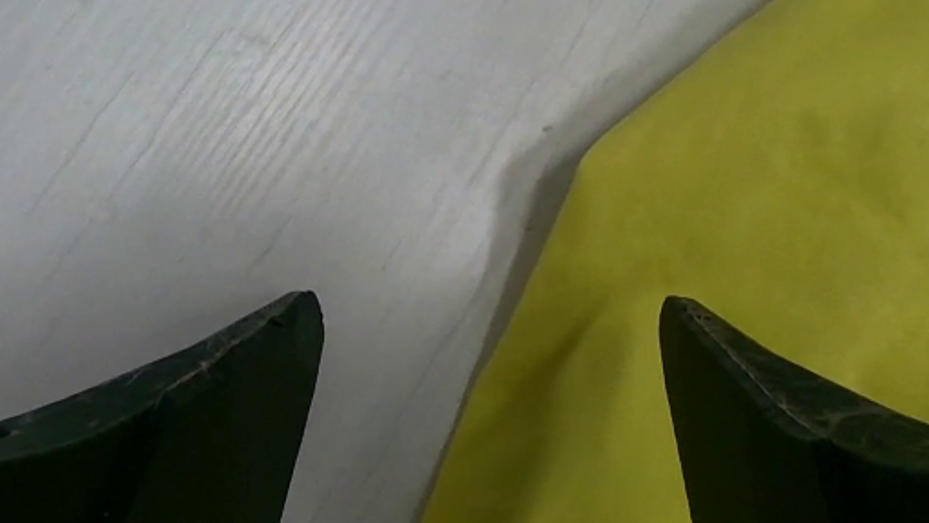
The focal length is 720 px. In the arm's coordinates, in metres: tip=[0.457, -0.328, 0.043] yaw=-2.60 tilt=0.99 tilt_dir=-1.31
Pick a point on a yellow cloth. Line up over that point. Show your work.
Yellow cloth: at (873, 179)
Going straight down, the gripper lands at: (457, 308)
Offset right in the picture: about 0.099 m
Offset up in the picture: about 0.031 m
Picture right, in the arm's axes = (cos(yaw), sin(yaw)) = (cos(-2.60), sin(-2.60)) = (-0.857, -0.516)
Picture up, in the arm's axes = (-sin(yaw), cos(yaw)) = (0.516, -0.857)
Move = offset right * picture right + offset up * picture up = 0.099 * (-0.857, -0.516) + 0.031 * (0.516, -0.857) = (-0.069, -0.078) m
Target = tip + move = (0.457, -0.328) + (-0.069, -0.078) = (0.388, -0.406) m
Distance to move = sqrt((-0.069)^2 + (-0.078)^2) = 0.104 m
Lined up to begin with (within 0.02 m)? 0.104 >= 0.02, so no
